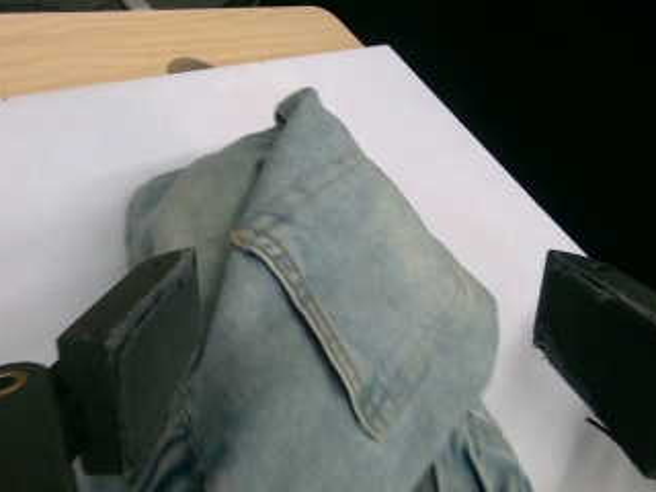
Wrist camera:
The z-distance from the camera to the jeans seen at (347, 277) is 185 millimetres.
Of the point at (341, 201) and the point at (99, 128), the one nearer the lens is the point at (341, 201).
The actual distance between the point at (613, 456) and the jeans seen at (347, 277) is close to 286 millimetres.
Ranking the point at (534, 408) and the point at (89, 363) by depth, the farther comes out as the point at (534, 408).
